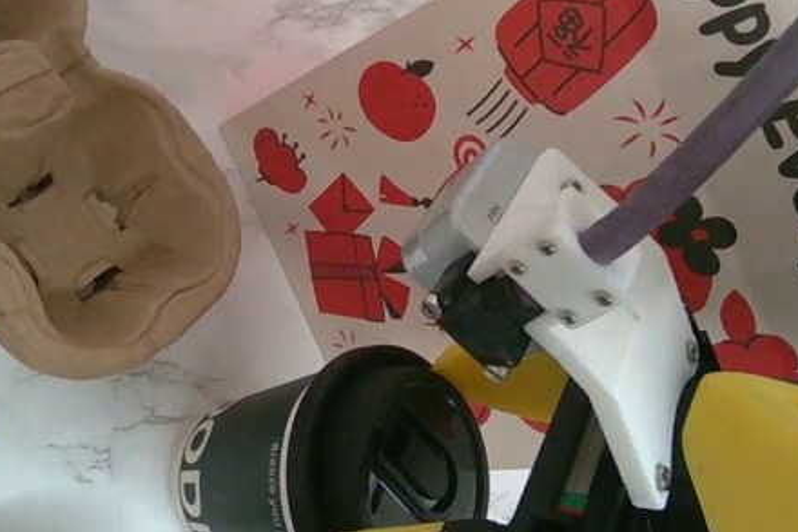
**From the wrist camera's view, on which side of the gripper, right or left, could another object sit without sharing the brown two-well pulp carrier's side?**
right

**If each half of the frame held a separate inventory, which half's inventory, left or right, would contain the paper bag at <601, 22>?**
right

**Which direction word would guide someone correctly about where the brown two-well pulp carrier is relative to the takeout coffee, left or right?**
left

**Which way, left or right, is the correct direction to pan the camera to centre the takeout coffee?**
left

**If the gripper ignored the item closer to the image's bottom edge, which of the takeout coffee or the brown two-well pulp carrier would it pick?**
the brown two-well pulp carrier

